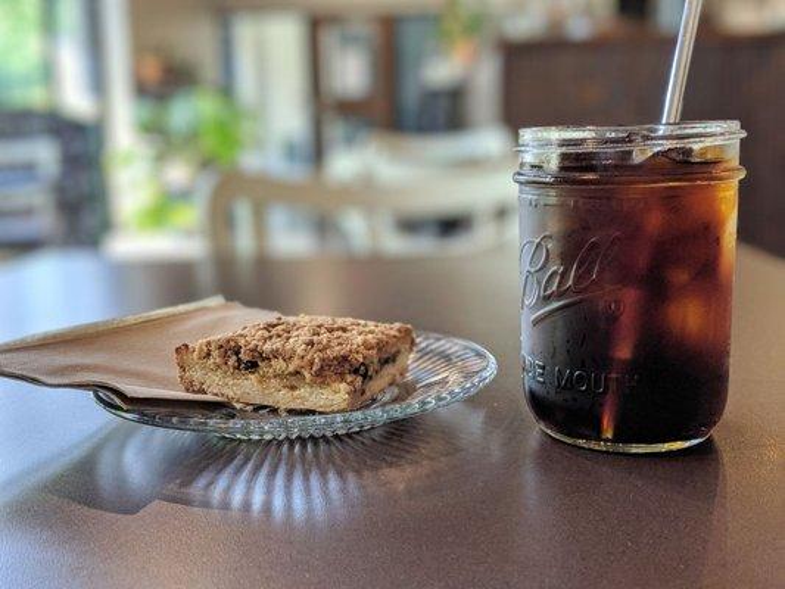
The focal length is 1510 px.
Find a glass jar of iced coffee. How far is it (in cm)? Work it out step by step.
Position in the image: (628, 280)
Edge pixels: (622, 451), (631, 127)
Apparent size = √((631 − 622)² + (451 − 127)²) = 324 px
True size ≈ 11.9 cm
Distance from the camera = focal length × true size ÷ apparent size = 1510 × 11.9 ÷ 324 = 55.5 cm
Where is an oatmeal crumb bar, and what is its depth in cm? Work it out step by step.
Position in the image: (299, 362)
Edge pixels: (178, 368), (408, 357)
Apparent size = √((408 − 178)² + (368 − 357)²) = 230 px
True size ≈ 9.0 cm
Distance from the camera = focal length × true size ÷ apparent size = 1510 × 9.0 ÷ 230 = 59.1 cm
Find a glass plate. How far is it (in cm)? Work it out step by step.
Position in the image: (398, 401)
Edge pixels: (106, 410), (495, 371)
Apparent size = √((495 − 106)² + (410 − 371)²) = 391 px
True size ≈ 15.4 cm
Distance from the camera = focal length × true size ÷ apparent size = 1510 × 15.4 ÷ 391 = 59.5 cm
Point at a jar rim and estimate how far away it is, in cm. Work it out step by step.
Position in the image: (628, 136)
Edge pixels: (519, 142), (745, 133)
Apparent size = √((745 − 519)² + (142 − 133)²) = 226 px
True size ≈ 8.3 cm
Distance from the camera = focal length × true size ÷ apparent size = 1510 × 8.3 ÷ 226 = 55.5 cm
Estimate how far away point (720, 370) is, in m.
0.56
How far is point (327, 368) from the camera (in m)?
0.57
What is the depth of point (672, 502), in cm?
51.3
